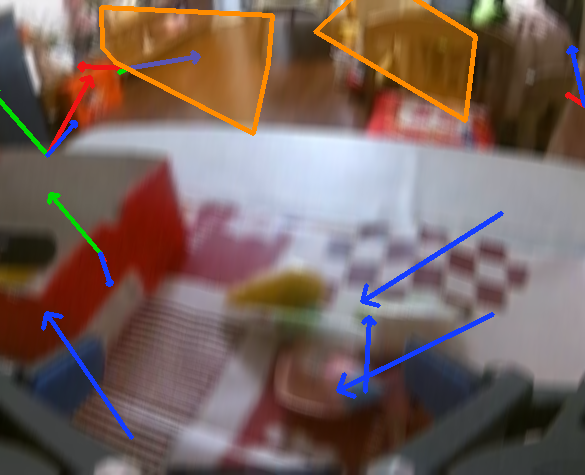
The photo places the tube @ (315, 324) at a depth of 34.2 cm.
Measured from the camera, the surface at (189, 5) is 380.4 cm away.
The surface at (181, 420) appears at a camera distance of 32.3 cm.
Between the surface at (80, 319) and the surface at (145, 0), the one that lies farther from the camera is the surface at (145, 0).
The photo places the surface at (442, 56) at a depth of 167.4 cm.
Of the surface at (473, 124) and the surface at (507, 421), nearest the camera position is the surface at (507, 421).
